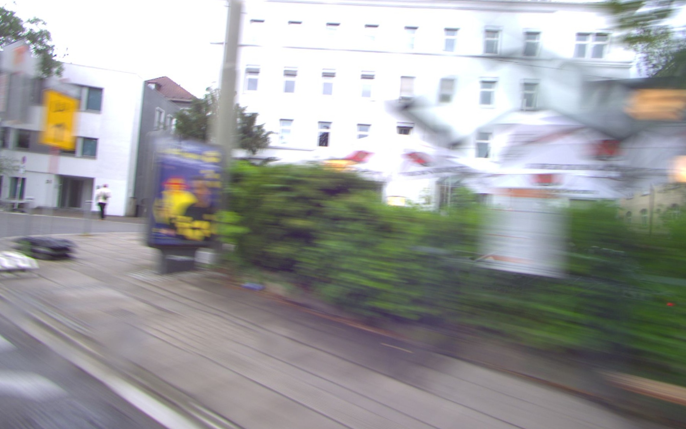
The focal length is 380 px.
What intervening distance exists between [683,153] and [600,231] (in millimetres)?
3313

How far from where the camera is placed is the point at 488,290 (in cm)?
434

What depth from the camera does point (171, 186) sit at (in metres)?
6.39

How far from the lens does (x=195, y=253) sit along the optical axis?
673 cm

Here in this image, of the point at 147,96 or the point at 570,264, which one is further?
the point at 147,96

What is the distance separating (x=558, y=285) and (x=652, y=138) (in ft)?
4.99

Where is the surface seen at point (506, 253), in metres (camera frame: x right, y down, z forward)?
(1.68, 0.39, 3.91)

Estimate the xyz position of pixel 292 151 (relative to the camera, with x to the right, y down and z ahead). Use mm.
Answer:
(-4034, -4860, 30602)

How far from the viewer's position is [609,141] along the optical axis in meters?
3.49

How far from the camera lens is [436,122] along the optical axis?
343 centimetres

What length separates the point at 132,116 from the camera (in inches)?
1078

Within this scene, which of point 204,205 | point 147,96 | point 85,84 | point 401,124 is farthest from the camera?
point 147,96

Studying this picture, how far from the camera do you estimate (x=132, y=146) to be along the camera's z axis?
27.5m

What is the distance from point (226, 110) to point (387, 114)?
526 cm

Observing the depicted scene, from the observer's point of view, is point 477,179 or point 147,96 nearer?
point 477,179

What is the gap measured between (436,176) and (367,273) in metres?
5.93

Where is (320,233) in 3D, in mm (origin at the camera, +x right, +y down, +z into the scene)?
(-314, 256, 5310)

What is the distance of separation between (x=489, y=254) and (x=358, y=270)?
5.09 ft

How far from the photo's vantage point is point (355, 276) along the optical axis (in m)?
4.78

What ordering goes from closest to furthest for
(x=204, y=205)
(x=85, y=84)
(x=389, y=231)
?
1. (x=389, y=231)
2. (x=204, y=205)
3. (x=85, y=84)

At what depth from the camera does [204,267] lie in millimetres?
7187

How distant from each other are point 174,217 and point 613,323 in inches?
241

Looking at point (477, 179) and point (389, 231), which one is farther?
point (477, 179)
